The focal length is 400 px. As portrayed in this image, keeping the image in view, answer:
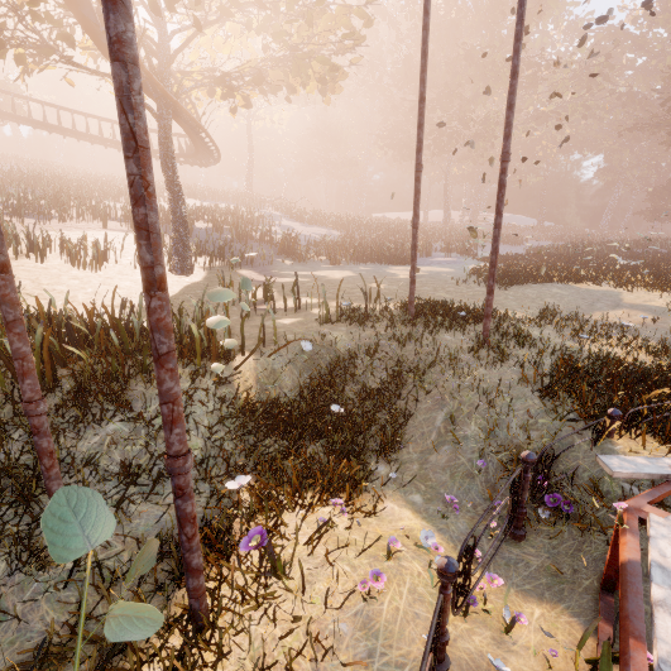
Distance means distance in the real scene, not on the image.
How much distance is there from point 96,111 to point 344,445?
76659mm

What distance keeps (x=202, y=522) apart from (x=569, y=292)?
1598cm

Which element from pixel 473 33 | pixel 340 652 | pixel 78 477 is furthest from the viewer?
pixel 473 33

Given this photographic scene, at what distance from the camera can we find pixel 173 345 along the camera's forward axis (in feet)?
9.58

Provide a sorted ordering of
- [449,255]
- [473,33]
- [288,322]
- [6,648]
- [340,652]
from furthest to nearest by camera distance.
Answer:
[473,33] > [449,255] > [288,322] > [6,648] > [340,652]

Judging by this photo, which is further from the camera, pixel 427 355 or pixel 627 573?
pixel 427 355

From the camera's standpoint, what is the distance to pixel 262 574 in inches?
145

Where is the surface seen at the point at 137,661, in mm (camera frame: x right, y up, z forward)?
(-1549, -2554, 3099)

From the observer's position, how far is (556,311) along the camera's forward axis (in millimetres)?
13139

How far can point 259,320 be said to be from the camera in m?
11.5

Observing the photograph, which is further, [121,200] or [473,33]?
[473,33]

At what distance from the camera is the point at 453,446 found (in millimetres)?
5751

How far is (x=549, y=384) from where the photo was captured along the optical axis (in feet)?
21.8

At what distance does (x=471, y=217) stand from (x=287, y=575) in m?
65.8

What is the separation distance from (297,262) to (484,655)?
21927 millimetres

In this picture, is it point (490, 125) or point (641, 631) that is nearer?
point (641, 631)

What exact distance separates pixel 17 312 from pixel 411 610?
4.63 metres

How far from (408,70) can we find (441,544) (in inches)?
2154

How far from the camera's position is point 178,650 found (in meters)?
3.25

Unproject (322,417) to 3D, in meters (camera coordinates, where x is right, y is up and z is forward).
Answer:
(-0.22, -1.46, 7.09)

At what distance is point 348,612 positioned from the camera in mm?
3560

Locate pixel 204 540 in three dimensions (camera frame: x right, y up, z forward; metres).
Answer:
(-1.45, -2.27, 4.42)

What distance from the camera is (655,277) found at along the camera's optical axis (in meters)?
16.9
